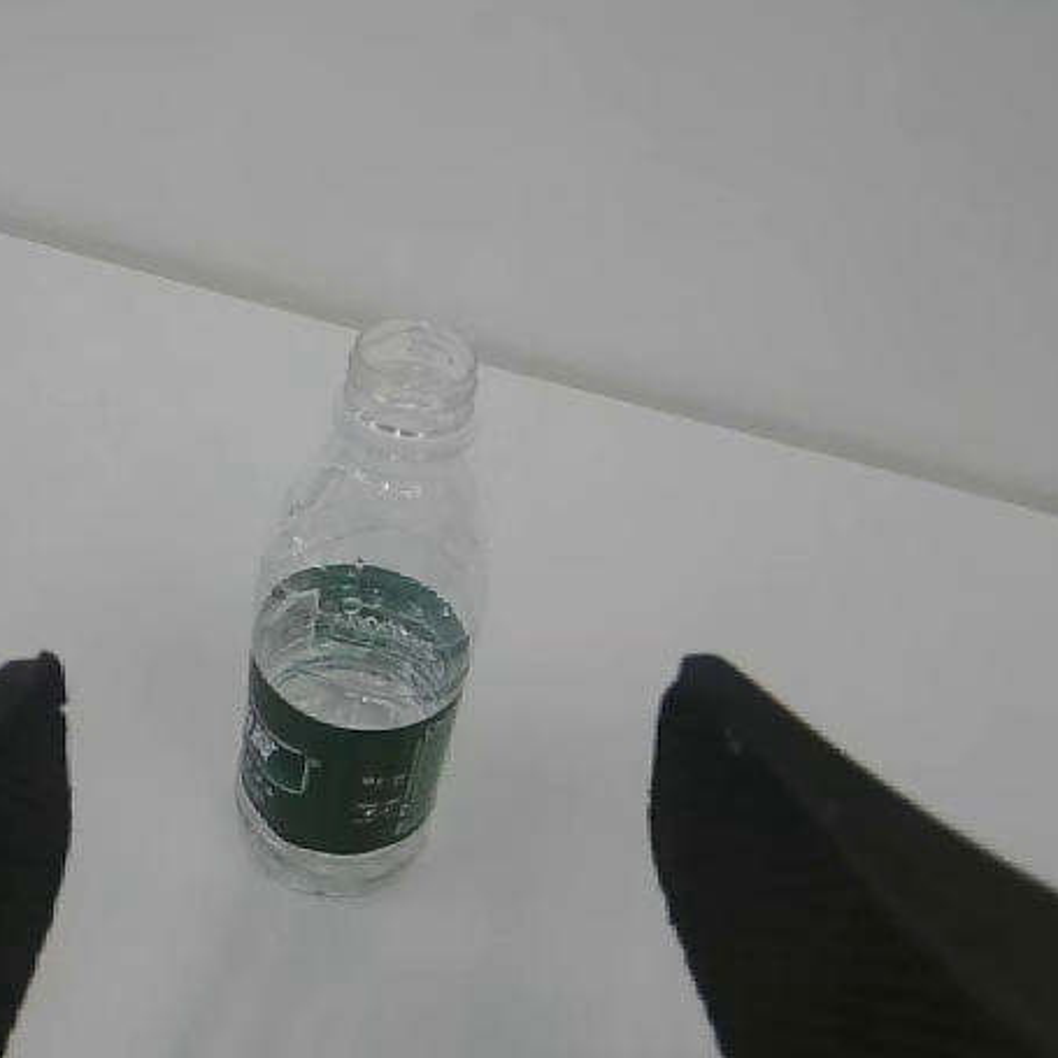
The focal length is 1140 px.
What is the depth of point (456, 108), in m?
0.520
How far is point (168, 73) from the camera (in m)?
0.549
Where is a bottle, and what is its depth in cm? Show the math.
Position in the image: (370, 594)
Opposite edges: (256, 596), (478, 620)
Apparent size = √((478 − 256)² + (620 − 596)²) = 223 px
Real size ≈ 5.7 cm
Distance from the camera = focal length × real size ÷ apparent size = 1140 × 5.7 ÷ 223 = 29.1 cm
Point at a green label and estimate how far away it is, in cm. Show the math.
Position in the image: (333, 789)
Opposite edges: (242, 749), (436, 787)
Apparent size = √((436 − 242)² + (787 − 749)²) = 198 px
Real size ≈ 5.5 cm
Distance from the camera = focal length × real size ÷ apparent size = 1140 × 5.5 ÷ 198 = 31.7 cm
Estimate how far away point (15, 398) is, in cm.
50.2
